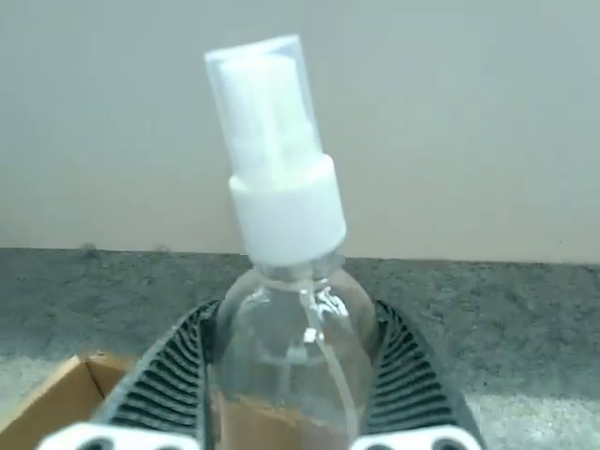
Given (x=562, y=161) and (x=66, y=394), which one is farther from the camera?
(x=562, y=161)

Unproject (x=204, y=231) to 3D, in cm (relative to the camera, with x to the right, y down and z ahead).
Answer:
(-8.0, 0.4, 31.7)

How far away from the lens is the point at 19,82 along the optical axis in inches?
11.14

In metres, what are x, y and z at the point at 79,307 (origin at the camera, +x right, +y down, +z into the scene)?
(-0.153, 0.055, 0.280)

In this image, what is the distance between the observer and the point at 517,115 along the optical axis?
0.795 ft

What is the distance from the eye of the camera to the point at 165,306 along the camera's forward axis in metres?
0.275

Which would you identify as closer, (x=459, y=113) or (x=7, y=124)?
(x=459, y=113)

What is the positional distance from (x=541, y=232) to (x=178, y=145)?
0.246m

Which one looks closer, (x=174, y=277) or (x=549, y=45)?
(x=549, y=45)

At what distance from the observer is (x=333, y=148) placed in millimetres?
270

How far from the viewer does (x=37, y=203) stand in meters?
0.330

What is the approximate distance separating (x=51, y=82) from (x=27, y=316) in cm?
15.4

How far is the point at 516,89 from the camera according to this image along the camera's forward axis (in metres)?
0.236

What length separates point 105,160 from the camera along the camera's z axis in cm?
30.1

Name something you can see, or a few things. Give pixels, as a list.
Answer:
- capped bottle (282, 281)

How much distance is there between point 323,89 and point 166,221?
6.11 inches

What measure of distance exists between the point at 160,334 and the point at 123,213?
0.114 m

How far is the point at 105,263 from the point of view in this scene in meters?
0.324
